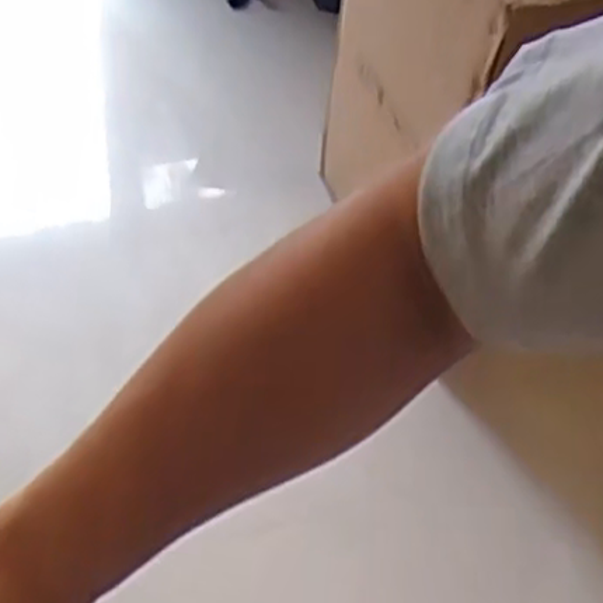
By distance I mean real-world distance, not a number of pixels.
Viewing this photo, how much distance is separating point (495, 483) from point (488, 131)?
0.905 m

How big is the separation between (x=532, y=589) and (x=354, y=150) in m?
0.811

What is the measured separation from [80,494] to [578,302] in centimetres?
21.6

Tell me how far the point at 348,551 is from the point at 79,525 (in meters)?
0.791

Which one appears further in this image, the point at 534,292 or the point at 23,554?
the point at 23,554

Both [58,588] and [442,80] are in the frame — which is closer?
[58,588]

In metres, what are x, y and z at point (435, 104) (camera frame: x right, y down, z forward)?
(0.197, -0.292, 1.473)

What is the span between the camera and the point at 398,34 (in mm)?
1385

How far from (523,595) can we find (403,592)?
149 millimetres

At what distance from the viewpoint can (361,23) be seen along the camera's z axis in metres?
1.383

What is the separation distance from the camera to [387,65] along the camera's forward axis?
57.49 inches

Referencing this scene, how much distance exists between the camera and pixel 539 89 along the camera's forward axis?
33.5cm

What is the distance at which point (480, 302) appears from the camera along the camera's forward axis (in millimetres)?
334

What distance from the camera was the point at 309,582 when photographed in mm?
1163

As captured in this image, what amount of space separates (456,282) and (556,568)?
97.9cm

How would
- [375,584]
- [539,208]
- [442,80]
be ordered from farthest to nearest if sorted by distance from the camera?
[442,80] > [375,584] > [539,208]

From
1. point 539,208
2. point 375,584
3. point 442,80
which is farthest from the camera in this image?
point 442,80

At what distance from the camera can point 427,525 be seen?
1180 millimetres

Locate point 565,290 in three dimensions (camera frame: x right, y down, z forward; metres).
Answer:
(0.082, -0.003, 0.313)

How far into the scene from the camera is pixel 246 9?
7.528 feet

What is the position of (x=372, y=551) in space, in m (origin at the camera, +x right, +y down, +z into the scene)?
(0.082, 0.291, 1.171)

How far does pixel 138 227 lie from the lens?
7.329ft

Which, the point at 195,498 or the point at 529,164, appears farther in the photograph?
the point at 195,498
